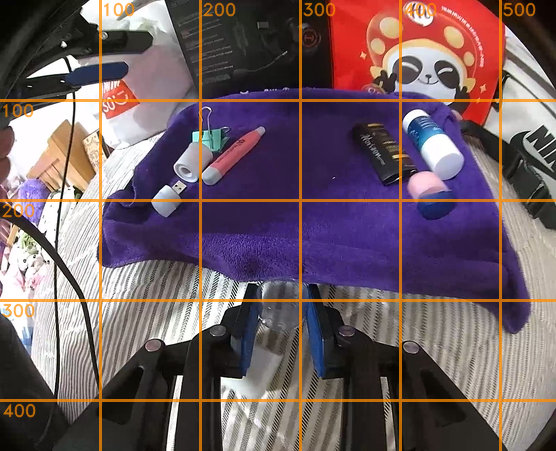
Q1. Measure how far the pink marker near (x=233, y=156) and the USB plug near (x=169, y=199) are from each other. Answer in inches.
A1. 2.9 inches

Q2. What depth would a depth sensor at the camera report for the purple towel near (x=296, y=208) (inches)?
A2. 6.3 inches

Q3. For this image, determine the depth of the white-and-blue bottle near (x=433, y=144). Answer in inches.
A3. 5.5 inches

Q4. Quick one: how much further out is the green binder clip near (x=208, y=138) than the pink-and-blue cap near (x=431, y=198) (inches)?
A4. 3.2 inches

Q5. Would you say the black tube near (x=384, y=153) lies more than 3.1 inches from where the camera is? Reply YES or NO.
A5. YES

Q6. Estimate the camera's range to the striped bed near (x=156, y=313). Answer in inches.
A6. 5.4 inches

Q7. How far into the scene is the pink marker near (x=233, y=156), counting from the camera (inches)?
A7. 7.5 inches

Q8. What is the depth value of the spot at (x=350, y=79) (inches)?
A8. 7.9 inches

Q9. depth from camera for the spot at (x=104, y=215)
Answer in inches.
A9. 5.9 inches

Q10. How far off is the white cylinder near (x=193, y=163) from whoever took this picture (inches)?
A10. 7.1 inches

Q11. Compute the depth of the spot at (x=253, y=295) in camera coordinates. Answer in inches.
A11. 4.2 inches

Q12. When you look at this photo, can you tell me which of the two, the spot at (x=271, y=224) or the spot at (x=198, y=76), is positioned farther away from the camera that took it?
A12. the spot at (x=198, y=76)

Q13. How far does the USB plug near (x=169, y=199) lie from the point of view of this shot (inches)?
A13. 6.5 inches

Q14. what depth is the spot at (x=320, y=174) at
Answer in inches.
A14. 6.8 inches

